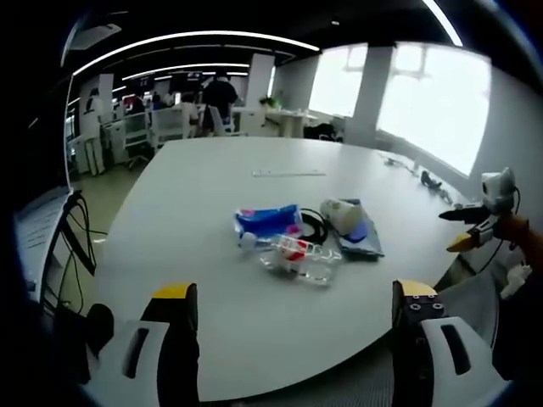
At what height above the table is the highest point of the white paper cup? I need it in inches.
It reaches 3.1 inches.
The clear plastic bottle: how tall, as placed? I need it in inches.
I'd say 2.2 inches.
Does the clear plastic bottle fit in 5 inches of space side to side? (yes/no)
yes
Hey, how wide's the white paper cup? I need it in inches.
2.3 inches
